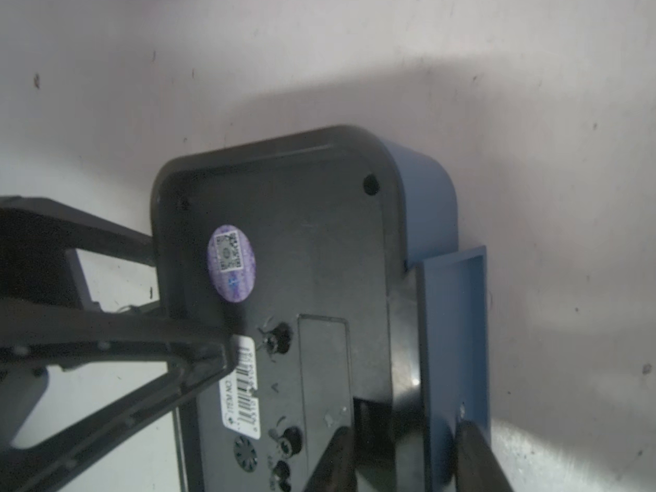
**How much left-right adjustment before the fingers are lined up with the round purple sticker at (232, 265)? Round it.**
Maybe 4 cm left.

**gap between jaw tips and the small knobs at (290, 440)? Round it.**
roughly 3 cm

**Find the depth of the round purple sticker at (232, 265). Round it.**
Roughly 11 cm.

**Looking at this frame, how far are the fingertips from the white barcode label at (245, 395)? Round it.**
About 5 cm.

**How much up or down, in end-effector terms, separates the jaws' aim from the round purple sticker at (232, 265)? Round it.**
Should be 3 cm up.

